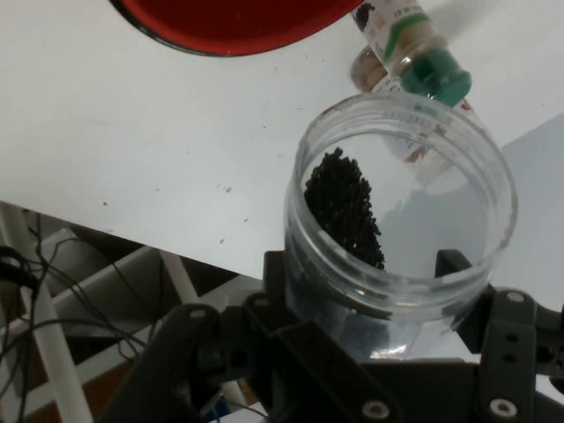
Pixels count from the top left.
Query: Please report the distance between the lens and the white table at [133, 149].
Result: 391 mm
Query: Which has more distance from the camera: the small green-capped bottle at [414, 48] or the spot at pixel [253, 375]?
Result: The small green-capped bottle at [414, 48]
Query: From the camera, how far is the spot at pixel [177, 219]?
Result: 530 mm
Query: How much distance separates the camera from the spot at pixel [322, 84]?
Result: 433 mm
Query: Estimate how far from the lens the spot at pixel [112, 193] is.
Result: 431 mm
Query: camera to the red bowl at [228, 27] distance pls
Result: 249 mm
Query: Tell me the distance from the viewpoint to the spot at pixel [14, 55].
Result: 272 mm
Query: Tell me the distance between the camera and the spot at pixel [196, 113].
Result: 388 mm
